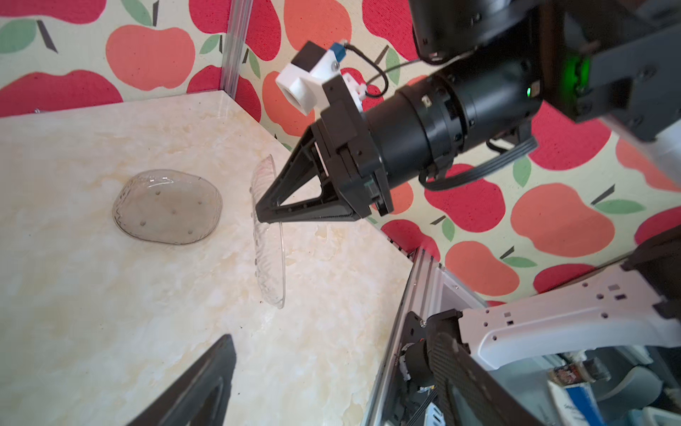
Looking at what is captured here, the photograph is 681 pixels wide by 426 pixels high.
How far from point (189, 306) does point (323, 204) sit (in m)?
0.296

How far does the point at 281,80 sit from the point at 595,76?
0.198 m

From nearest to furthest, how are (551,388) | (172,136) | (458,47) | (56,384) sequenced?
(458,47) → (56,384) → (172,136) → (551,388)

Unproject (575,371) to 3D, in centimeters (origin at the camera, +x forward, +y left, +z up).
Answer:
(57.3, -57.6, -36.5)

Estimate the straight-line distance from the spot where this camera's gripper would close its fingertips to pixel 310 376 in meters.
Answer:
0.323

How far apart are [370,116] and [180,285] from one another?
0.352 metres

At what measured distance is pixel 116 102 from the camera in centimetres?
51.4

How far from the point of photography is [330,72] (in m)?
0.200

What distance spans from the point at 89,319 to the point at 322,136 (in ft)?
1.156

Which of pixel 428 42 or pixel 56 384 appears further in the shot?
pixel 56 384

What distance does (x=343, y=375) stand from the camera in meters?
0.380

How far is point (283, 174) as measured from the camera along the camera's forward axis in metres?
0.186

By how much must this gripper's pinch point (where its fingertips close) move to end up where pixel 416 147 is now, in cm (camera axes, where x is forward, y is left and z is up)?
(5.8, -5.2, 8.7)

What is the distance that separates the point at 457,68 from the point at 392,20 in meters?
0.433

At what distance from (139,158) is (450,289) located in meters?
0.751

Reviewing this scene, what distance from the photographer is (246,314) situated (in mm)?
366

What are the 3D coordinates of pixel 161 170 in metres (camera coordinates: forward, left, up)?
(0.429, 0.314, 0.064)

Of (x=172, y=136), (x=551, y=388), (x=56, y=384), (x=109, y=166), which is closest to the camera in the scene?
(x=56, y=384)

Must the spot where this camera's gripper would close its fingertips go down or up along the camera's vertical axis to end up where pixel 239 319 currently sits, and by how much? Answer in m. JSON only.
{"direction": "down", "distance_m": 0.104}

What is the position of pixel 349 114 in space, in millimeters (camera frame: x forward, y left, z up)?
(136, -8, 50)

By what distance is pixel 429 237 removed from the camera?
2.168ft

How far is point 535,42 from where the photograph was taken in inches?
5.34

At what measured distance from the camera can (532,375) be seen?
57.8 cm

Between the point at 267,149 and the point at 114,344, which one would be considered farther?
the point at 267,149

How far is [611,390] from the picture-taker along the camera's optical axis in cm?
72.6

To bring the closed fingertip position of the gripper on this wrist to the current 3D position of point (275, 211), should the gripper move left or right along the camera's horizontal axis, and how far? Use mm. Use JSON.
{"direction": "left", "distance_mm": 46}

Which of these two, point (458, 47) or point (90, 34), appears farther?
point (90, 34)
